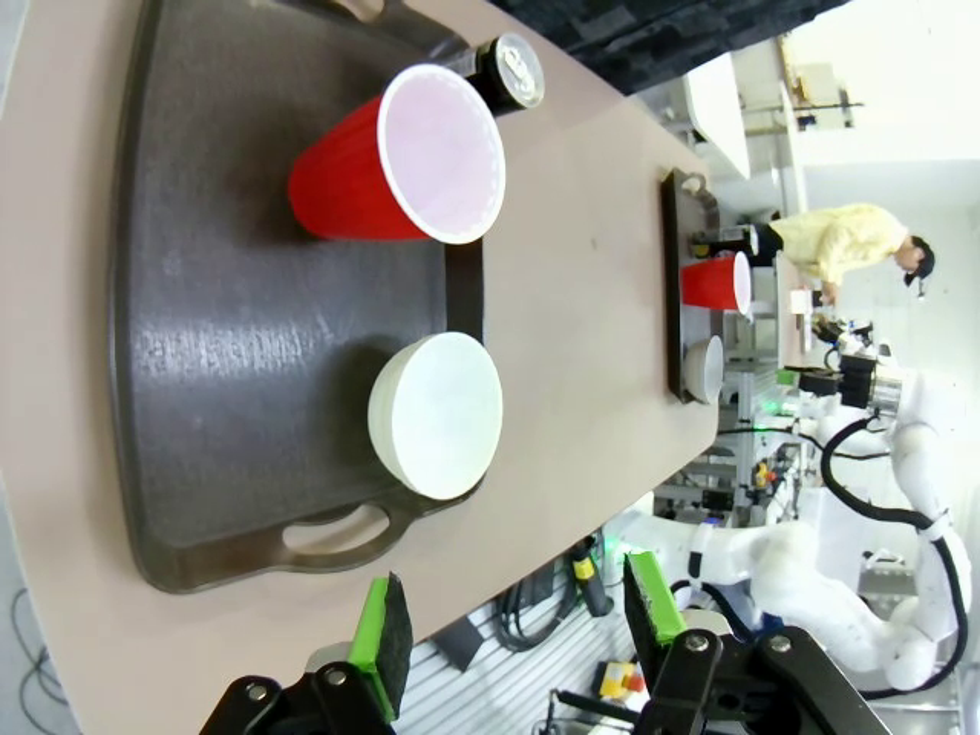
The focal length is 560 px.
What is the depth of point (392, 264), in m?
0.430
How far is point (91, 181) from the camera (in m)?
0.232
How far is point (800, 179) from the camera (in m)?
2.918
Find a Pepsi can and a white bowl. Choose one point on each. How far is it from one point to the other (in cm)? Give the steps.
Pepsi can: at (509, 74), depth ≈ 40.5 cm
White bowl: at (437, 415), depth ≈ 38.1 cm
Offset across the image ≈ 27.8 cm
Depth offset = 40.5 − 38.1 = 2.4 cm
Straight-line distance = √(offset across the image² + depth offset²) = √(27.8² + 2.4²) = 27.9 cm
